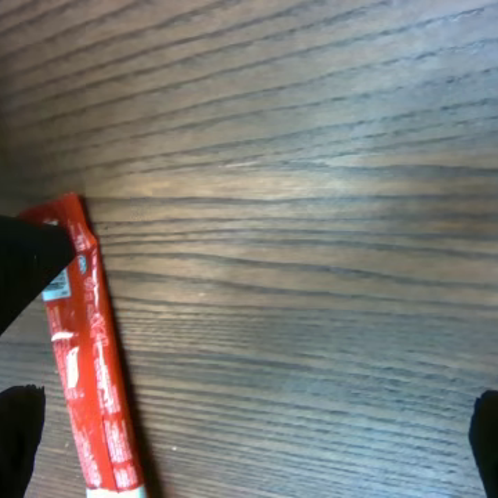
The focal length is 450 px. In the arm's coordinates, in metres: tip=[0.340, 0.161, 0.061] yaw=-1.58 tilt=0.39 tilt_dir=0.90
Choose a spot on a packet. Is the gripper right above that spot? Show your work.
Packet: at (76, 292)
Going straight down, the gripper lands at: (319, 309)
Error right in the image ~ -0.099 m
Error up in the image ~ -0.002 m
Image right, in the arm's axes = (cos(yaw), sin(yaw)) = (cos(-1.58), sin(-1.58)) = (-0.009, -1.000)
Image up, in the arm's axes = (-sin(yaw), cos(yaw)) = (1.000, -0.009)
Move = error right * image right + error up * image up = -0.099 * (-0.009, -1.000) + (-0.002) * (1.000, -0.009) = (-0.001, 0.099) m
Target = tip + move = (0.340, 0.161) + (-0.001, 0.099) = (0.339, 0.260) m
Distance to move = sqrt((-0.001)**2 + 0.099**2) = 0.099 m
Lined up (within 0.02 m)? 0.099 >= 0.02, so no
